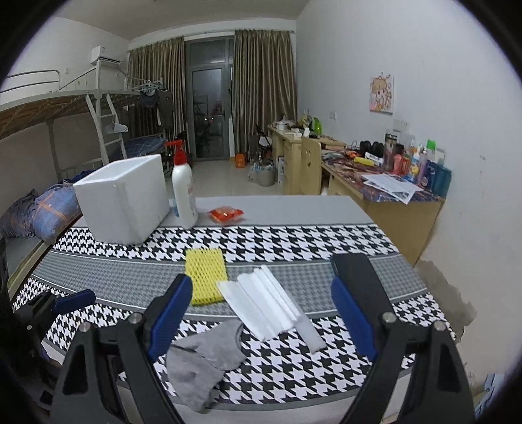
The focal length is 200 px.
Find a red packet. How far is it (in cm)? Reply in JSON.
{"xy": [227, 214], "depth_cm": 45.0}
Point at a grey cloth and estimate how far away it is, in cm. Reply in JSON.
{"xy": [204, 357], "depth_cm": 19.2}
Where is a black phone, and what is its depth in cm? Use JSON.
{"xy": [359, 271], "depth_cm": 30.8}
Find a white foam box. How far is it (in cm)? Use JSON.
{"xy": [122, 199], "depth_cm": 31.3}
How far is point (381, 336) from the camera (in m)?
0.061
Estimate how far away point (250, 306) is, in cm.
26.4
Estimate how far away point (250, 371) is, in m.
0.186
